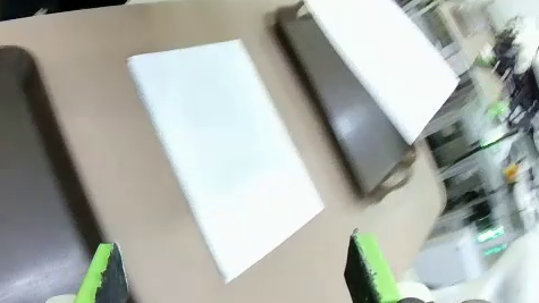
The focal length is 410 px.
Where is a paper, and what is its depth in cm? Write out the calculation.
Position in the image: (232, 153)
Opposite edges: (181, 49), (275, 247)
Span in pixels = √((275 - 181)² + (247 - 49)²) = 219 px
True span ≈ 30.1 cm
Depth = focal length · true span / span in pixels = 410 · 30.1 / 219 = 56.4 cm
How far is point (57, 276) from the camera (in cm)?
34.9
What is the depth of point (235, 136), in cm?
56.3
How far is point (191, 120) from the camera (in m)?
0.526
